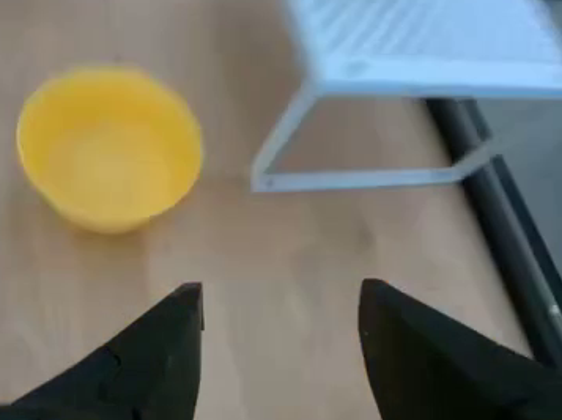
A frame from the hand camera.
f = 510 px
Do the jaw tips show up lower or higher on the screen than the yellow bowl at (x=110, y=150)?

Lower

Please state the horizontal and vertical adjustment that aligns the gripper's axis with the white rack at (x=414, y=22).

11.0 cm to the right, then 5.7 cm up

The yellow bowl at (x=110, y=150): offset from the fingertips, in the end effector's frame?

9.7 cm to the left, then 3.1 cm down, then 27.0 cm forward

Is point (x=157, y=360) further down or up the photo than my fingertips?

Down

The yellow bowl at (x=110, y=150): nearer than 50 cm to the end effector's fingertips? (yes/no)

Yes

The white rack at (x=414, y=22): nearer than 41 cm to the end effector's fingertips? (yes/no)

Yes

